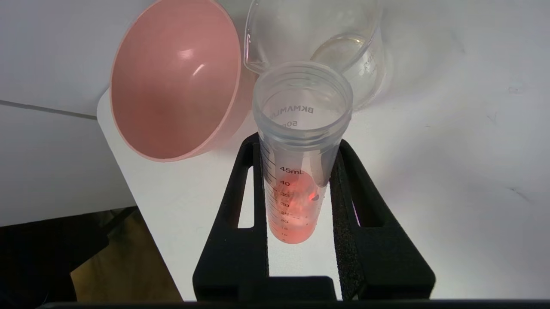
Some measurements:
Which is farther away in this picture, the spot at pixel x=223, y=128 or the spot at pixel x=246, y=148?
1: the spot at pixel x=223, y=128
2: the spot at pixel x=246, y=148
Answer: 1
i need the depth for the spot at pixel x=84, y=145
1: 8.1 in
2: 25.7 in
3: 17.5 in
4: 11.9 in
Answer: 3
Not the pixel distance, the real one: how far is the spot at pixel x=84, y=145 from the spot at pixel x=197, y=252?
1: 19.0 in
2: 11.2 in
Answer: 2
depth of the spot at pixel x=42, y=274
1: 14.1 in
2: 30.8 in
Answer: 2
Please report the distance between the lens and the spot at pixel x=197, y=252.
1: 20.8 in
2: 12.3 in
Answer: 2
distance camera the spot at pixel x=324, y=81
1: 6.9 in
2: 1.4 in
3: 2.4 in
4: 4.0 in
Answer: 4
